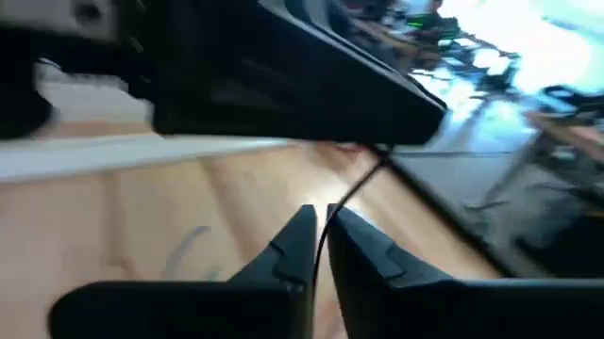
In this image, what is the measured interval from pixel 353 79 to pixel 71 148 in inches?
13.77

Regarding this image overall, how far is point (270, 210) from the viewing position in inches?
14.10

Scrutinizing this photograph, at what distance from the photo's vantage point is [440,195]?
19.43 inches

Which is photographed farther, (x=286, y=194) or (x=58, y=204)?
(x=286, y=194)

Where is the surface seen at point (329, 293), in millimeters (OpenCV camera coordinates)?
(27, 119, 293)

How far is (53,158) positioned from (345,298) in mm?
342

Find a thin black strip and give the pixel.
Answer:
(363,184)

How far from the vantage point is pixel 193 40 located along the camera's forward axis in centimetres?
8.1

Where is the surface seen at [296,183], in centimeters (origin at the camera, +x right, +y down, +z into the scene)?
(-0.7, 1.9, 41.9)

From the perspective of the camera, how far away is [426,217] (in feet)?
1.510

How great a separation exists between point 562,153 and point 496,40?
5.349 feet

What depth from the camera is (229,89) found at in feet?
0.289

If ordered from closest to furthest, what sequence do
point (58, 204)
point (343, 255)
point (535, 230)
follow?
point (343, 255) < point (58, 204) < point (535, 230)

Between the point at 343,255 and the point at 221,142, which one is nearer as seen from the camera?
the point at 343,255

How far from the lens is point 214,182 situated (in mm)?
362

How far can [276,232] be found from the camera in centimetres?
33.4

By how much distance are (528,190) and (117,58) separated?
2850 mm

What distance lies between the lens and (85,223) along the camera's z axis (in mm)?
261
